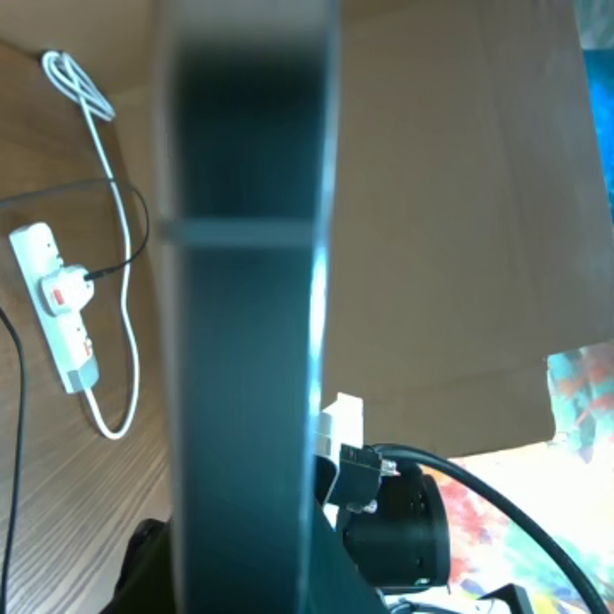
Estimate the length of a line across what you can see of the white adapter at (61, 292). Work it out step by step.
Real span ≈ 20.5 cm
Endpoints: (37, 224), (95, 384)
Span in pixels = sqrt((95 - 37)^2 + (384 - 224)^2) = 170 px
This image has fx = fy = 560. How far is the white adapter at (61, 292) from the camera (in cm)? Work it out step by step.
Distance from the camera = focal length * real span / span in pixels = 560 * 20.5 / 170 = 67.5 cm
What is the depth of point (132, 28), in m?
0.750
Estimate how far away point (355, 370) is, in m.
0.997
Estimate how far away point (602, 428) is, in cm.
244.3
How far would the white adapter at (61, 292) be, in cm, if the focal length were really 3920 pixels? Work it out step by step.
Distance from the camera = focal length * real span / span in pixels = 3920 * 20.5 / 170 = 472.7 cm
